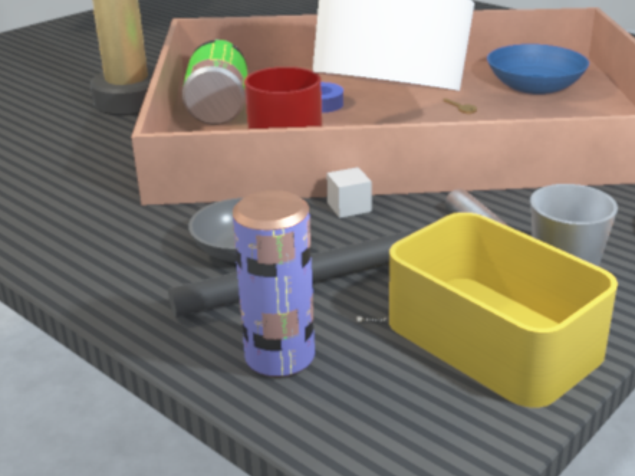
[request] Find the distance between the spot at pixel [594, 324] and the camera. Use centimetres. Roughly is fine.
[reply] 61 cm
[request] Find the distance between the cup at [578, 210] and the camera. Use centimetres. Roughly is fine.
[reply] 74 cm
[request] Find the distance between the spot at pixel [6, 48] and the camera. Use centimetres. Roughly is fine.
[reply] 134 cm
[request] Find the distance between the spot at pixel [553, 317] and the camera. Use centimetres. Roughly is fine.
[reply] 69 cm
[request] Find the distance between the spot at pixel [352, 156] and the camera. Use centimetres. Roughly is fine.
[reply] 88 cm
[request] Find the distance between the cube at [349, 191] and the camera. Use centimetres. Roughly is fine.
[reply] 85 cm
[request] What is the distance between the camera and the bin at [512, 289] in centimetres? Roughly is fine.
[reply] 72 cm
